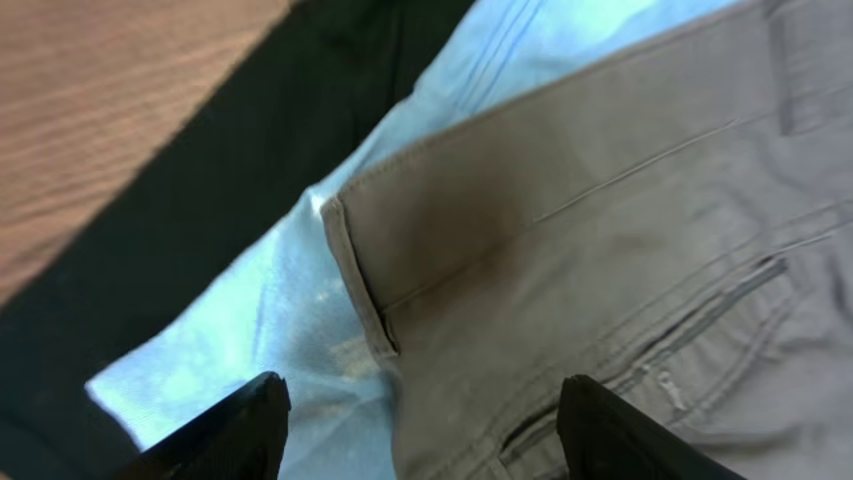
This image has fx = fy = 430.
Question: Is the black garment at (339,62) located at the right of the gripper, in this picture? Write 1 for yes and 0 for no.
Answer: 0

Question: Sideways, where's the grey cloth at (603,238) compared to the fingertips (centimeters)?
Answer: right: 5.9 centimeters

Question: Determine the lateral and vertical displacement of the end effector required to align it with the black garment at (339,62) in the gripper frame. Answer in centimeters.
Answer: left: 2.9 centimeters and up: 6.5 centimeters

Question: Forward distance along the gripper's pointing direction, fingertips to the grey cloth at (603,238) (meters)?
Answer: 0.059 meters

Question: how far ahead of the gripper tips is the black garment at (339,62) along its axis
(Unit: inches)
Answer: 3.3 inches

